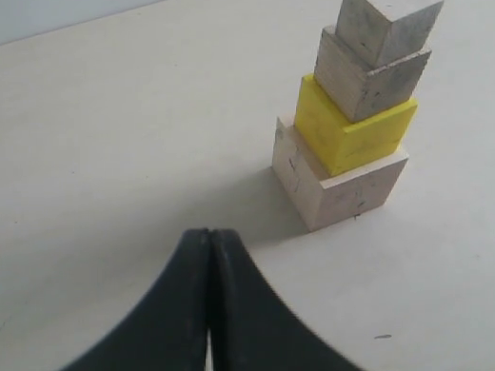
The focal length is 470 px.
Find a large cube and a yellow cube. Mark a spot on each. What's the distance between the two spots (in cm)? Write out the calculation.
Large cube: at (362, 89), depth ≈ 29.9 cm
Yellow cube: at (346, 146), depth ≈ 33.8 cm
Difference in the image plane ≈ 3.6 cm
Depth difference = 33.8 - 29.9 = 3.9 cm
Distance = sqrt(difference in the image plane^2 + depth difference^2) = sqrt(3.6^2 + 3.9^2) = 5.3 cm
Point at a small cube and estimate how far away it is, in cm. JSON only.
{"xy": [387, 15], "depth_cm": 25.7}
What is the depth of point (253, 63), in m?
0.565
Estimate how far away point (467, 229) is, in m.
0.423
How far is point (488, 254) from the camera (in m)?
0.408
